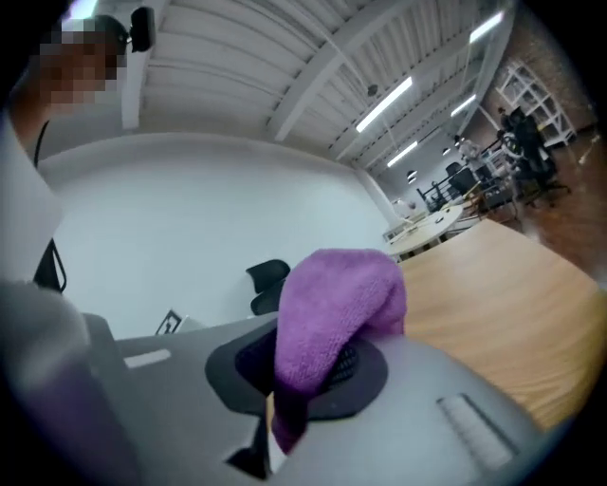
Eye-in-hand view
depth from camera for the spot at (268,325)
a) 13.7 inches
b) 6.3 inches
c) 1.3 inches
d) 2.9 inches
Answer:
d
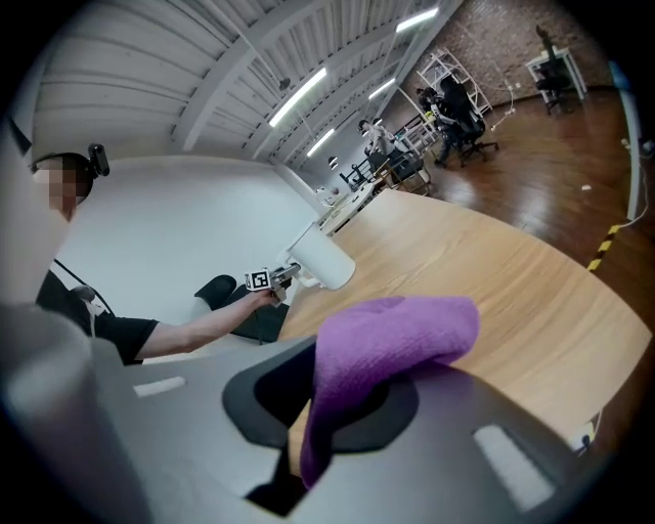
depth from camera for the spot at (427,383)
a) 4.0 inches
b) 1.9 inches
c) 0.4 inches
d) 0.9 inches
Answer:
b
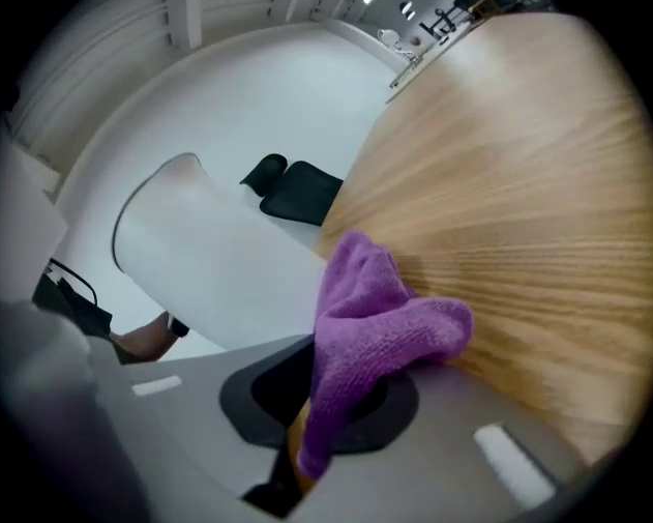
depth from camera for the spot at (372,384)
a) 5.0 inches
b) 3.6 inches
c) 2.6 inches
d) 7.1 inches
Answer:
c
